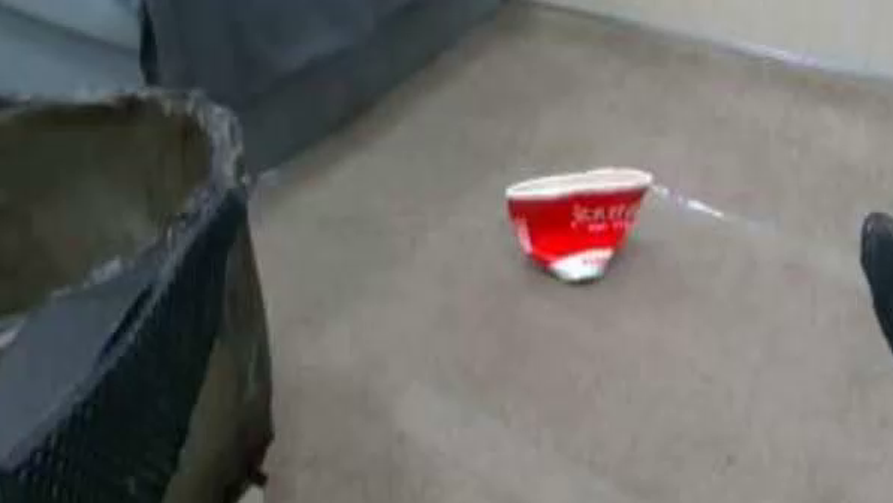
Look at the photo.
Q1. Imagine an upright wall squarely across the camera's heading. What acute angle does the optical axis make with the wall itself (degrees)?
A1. 59

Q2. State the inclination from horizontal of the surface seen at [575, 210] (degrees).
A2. 82

